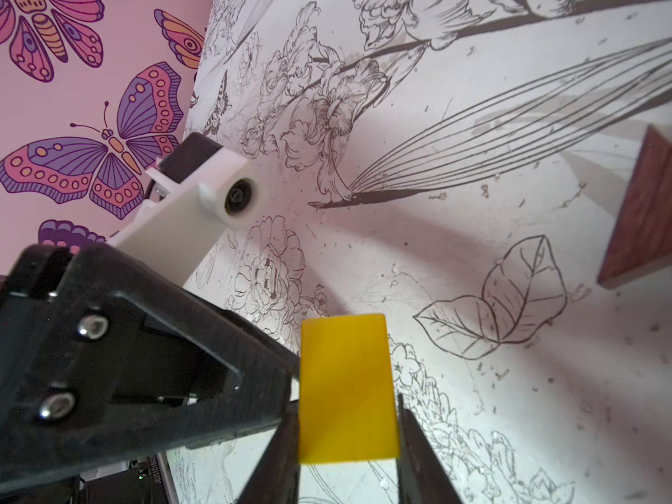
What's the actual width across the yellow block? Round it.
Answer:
3 cm
